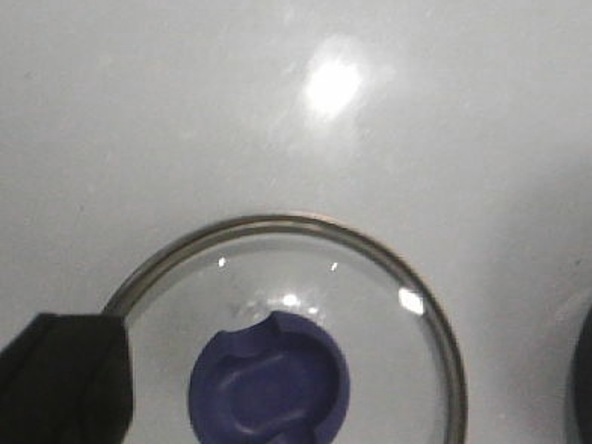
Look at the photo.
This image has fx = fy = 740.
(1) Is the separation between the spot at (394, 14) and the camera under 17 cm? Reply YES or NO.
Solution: NO.
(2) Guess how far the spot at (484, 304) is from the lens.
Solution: 35.0 cm.
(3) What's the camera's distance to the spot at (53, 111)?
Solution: 38.4 cm.
